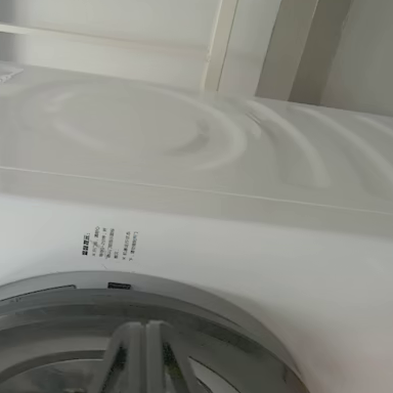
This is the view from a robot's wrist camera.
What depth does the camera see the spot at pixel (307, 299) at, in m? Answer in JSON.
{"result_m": 0.49}

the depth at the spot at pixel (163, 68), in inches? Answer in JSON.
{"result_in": 56}

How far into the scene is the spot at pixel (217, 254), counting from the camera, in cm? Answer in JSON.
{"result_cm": 46}

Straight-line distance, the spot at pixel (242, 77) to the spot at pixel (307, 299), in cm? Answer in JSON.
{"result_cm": 104}

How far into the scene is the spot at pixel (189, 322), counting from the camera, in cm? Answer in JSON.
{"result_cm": 43}

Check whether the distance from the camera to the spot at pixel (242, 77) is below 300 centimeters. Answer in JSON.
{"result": true}

